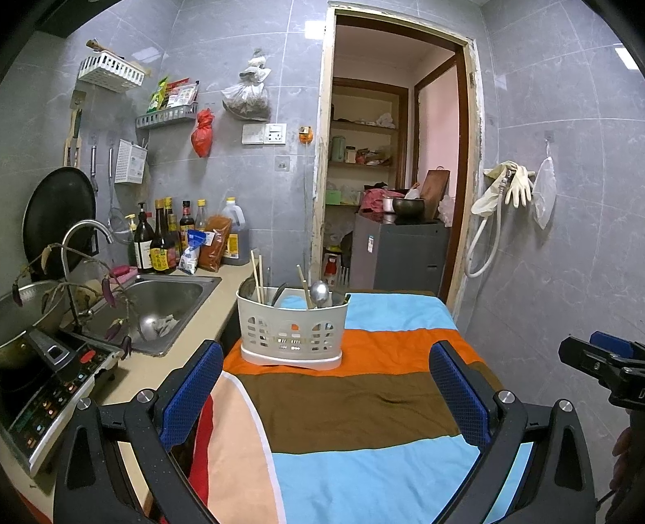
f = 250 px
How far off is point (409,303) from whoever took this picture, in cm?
66.1 centimetres

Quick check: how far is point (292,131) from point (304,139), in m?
0.063 metres

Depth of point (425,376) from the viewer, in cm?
39.4 centimetres

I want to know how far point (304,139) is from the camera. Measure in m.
0.877 metres

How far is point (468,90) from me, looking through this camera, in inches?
34.7 inches

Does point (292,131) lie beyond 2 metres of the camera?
nope

